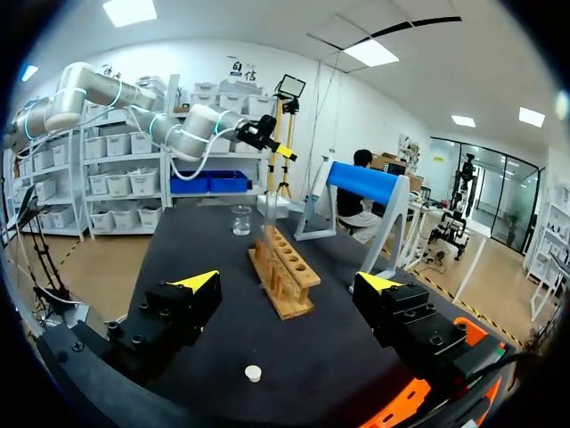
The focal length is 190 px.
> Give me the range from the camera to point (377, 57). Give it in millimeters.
1794
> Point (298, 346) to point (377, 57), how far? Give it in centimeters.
307.8
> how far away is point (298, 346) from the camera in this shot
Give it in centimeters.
24.6
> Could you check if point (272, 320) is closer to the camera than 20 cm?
Nope.
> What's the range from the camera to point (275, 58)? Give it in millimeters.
2108
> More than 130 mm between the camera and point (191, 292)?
Nope.
